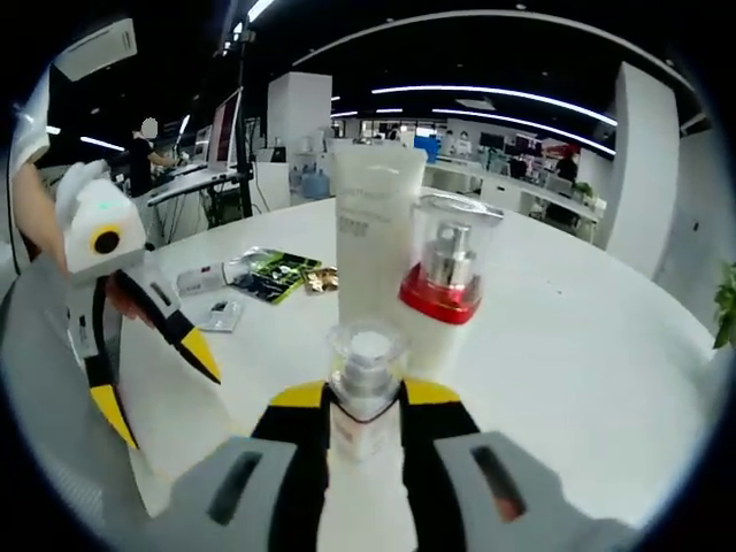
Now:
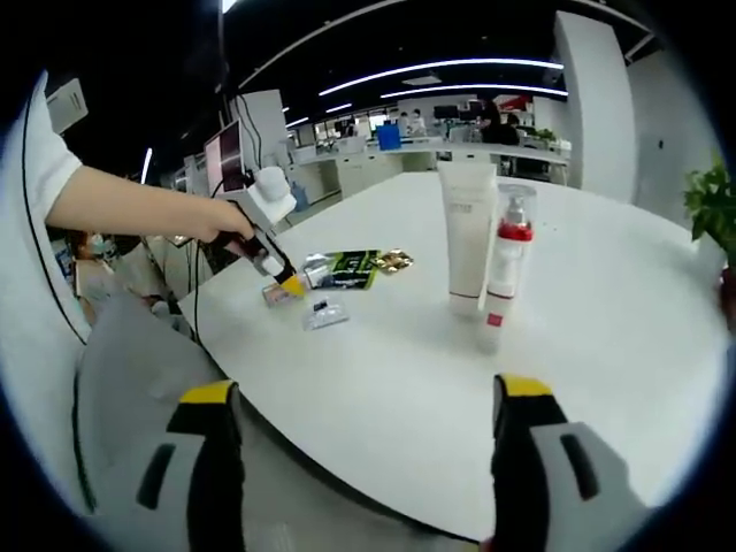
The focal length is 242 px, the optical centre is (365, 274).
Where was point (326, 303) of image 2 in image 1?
[224, 305]
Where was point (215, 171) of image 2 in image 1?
[216, 138]
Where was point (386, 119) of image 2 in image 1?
[433, 133]
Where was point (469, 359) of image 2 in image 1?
hidden
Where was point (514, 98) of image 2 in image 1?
[562, 145]
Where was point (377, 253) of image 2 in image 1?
[316, 265]
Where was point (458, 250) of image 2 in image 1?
[346, 295]
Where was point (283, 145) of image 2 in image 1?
[321, 132]
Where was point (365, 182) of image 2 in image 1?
hidden
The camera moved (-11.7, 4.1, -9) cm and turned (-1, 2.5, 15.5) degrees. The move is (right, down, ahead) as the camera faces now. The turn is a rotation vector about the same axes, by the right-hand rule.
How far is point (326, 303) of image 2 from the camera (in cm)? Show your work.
Same point in image 1: (224, 305)
Lens distortion: too large to triangulate
Depth by eye ≈ 36.5 cm
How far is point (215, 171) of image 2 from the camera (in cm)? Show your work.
Same point in image 1: (216, 138)
Lens distortion: too large to triangulate
Depth by eye ≈ 66.7 cm
